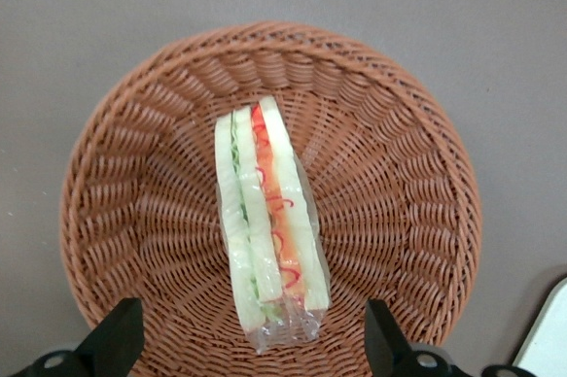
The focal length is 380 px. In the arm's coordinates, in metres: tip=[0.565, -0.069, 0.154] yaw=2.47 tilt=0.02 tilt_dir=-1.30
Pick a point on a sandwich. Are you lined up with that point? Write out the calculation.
Sandwich: pixel (265, 213)
Spot straight below the gripper: (262, 270)
Offset right in the picture ≈ 0.001 m
Offset up in the picture ≈ 0.028 m
Picture right, in the arm's axes = (cos(yaw), sin(yaw)) = (cos(2.47), sin(2.47)) = (-0.783, 0.622)
Picture up, in the arm's axes = (-sin(yaw), cos(yaw)) = (-0.622, -0.783)
Move = offset right × picture right + offset up × picture up = 0.001 × (-0.783, 0.622) + 0.028 × (-0.622, -0.783) = (-0.018, -0.021) m
Goal = tip + move = (0.565, -0.069) + (-0.018, -0.021) = (0.547, -0.090) m
Distance to move = √((-0.018)² + (-0.021)²) = 0.028 m
Lined up (within 0.02 m)? 0.028 ≥ 0.02, so no
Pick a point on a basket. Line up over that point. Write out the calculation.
Basket: pixel (389, 180)
Spot straight below the gripper: (262, 270)
Offset right in the picture ≈ 0.092 m
Offset up in the picture ≈ 0.034 m
Picture right, in the arm's axes = (cos(yaw), sin(yaw)) = (cos(2.47), sin(2.47)) = (-0.783, 0.622)
Picture up, in the arm's axes = (-sin(yaw), cos(yaw)) = (-0.622, -0.783)
Move = offset right × picture right + offset up × picture up = 0.092 × (-0.783, 0.622) + 0.034 × (-0.622, -0.783) = (-0.093, 0.031) m
Goal = tip + move = (0.565, -0.069) + (-0.093, 0.031) = (0.472, -0.038) m
Distance to move = √((-0.093)² + 0.031²) = 0.098 m
Lined up to begin with (within 0.02 m)? 0.098 ≥ 0.02, so no
